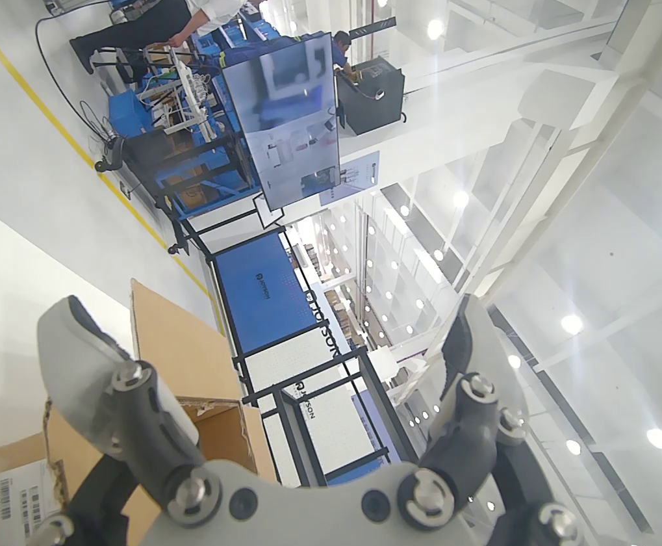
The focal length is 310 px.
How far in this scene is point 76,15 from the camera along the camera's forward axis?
2597 mm

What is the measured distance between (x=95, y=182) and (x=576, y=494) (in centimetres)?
1090.0

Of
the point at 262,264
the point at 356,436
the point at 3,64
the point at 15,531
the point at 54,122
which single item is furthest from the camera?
the point at 262,264

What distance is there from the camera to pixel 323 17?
742.2cm

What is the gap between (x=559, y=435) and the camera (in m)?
7.588

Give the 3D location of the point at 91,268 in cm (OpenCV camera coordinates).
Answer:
(-128.1, -2.5, 156.2)

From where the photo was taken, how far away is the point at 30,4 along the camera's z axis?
181.0 cm

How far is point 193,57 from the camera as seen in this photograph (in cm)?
305.8

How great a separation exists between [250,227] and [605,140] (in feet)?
18.061

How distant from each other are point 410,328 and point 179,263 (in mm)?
5916

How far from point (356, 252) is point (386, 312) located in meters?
1.679

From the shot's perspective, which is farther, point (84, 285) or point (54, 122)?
point (54, 122)

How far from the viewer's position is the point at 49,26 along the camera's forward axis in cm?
200.8

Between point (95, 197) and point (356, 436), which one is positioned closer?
point (95, 197)

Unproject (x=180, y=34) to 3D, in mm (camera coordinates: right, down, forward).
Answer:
(-1281, -2053, 2561)

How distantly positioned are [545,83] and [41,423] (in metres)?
5.665

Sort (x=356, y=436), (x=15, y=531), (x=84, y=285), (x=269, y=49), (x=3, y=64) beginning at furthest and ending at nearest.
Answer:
(x=356, y=436), (x=269, y=49), (x=3, y=64), (x=84, y=285), (x=15, y=531)

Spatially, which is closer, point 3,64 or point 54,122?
point 3,64

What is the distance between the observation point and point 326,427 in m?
3.039

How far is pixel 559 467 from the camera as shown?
739.8 cm

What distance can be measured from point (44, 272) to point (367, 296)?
7.051 metres

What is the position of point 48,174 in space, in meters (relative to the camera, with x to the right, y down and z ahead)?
(-1.463, -0.516, 1.478)

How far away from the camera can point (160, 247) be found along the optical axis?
8.737 ft
